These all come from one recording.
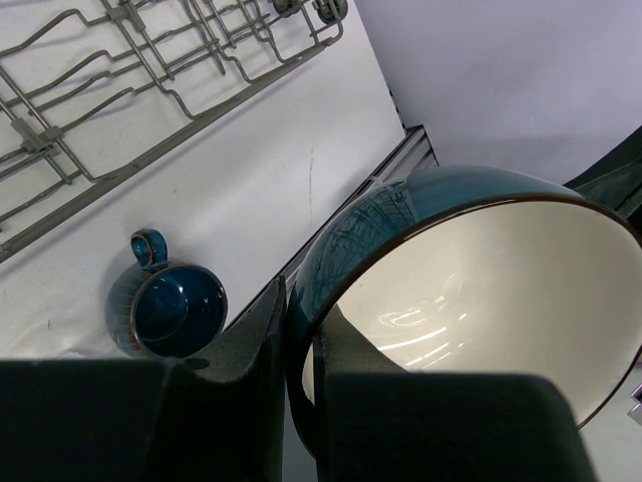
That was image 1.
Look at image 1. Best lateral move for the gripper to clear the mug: right.
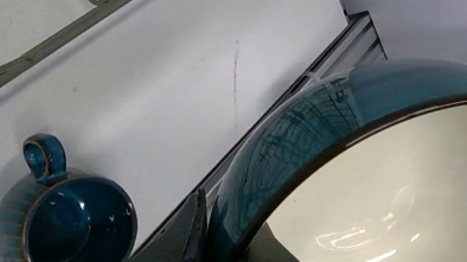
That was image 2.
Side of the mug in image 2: left.
